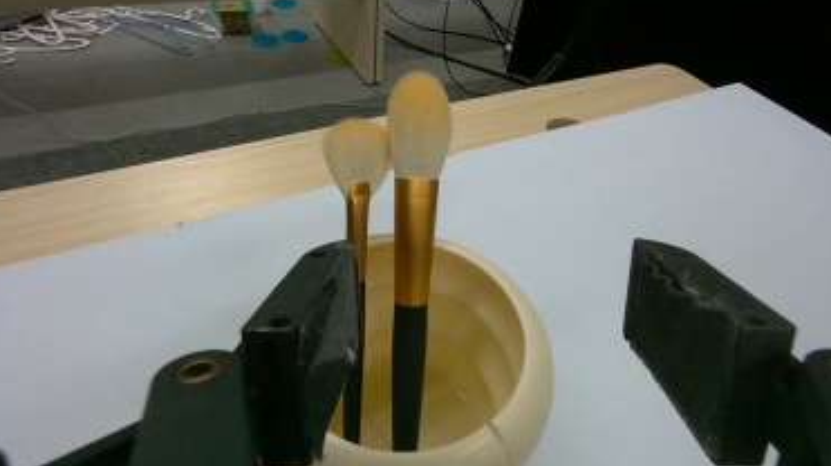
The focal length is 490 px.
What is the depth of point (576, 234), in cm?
34.8
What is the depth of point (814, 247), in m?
0.374
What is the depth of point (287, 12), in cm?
202.8
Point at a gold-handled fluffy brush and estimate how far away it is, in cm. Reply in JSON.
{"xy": [419, 104], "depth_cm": 15.9}
